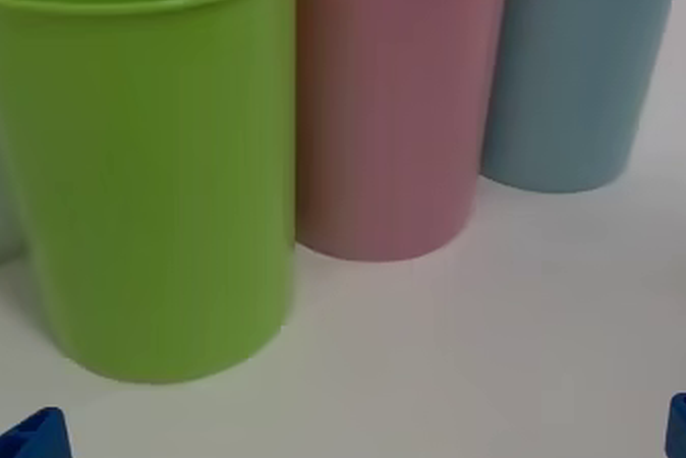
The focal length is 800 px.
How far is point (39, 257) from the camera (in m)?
0.414
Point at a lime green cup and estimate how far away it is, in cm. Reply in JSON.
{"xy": [143, 102], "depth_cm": 34.3}
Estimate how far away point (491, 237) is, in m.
0.567
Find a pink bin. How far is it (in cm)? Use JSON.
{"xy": [399, 3], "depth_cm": 42.9}
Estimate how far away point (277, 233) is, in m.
0.444
